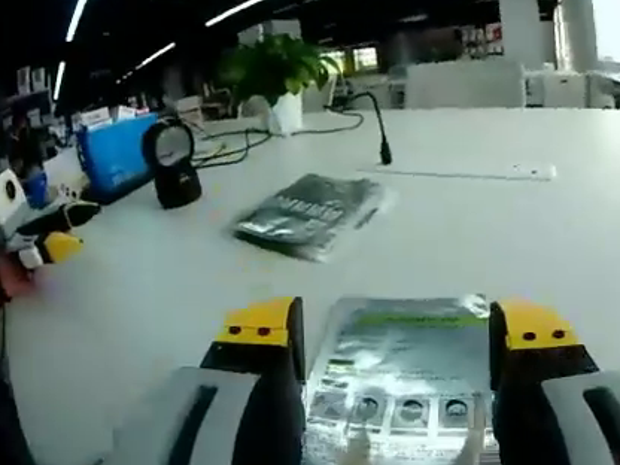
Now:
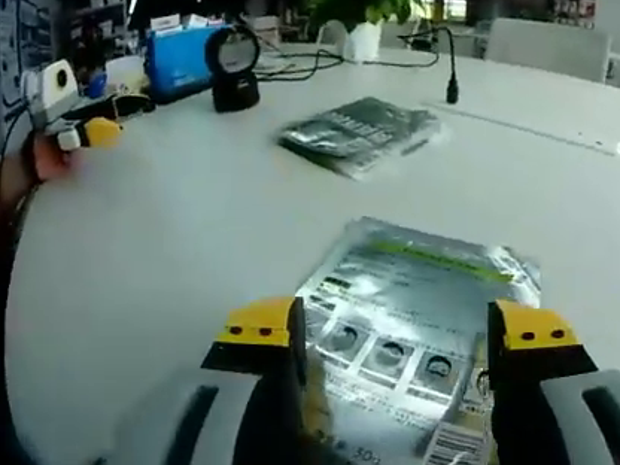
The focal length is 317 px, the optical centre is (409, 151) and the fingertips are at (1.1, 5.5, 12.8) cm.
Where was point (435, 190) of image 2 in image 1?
[398, 256]
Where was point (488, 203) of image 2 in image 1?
[448, 258]
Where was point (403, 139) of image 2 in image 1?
[352, 212]
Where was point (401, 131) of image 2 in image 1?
[349, 205]
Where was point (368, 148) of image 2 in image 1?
[324, 228]
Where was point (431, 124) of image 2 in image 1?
[375, 191]
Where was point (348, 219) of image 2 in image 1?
[328, 303]
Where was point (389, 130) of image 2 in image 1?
[338, 206]
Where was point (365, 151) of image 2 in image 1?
[322, 232]
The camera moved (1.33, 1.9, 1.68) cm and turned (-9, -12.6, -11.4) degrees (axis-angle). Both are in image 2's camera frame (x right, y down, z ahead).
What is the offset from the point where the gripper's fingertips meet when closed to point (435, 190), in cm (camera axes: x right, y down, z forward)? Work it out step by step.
In image 1: (398, 256)
Lens distortion: too large to triangulate
Depth by eye ~ 24.8 cm
Right of the camera = (x - centre x) * depth / focal length = (435 - 409) * 24.8 / 317 = 2.0 cm
Down from the camera = (y - centre y) * depth / focal length = (190 - 151) * 24.8 / 317 = 3.1 cm
Offset = (right, down, depth) - fingertips = (2.0, 3.1, 24.8) - (1.1, 5.5, 12.8) = (0.9, -2.4, 12.0) cm
Between the fingers? no
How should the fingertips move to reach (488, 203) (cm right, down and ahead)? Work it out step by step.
In image 1: (448, 258)
Lens distortion: too large to triangulate
Depth by eye ~ 23.1 cm
Right of the camera ~ 5.9 cm
Down from the camera ~ 3.9 cm
Offset = (right, down, depth) - fingertips = (5.9, 3.9, 23.1) - (1.1, 5.5, 12.8) = (4.8, -1.6, 10.3) cm
Between the fingers? no
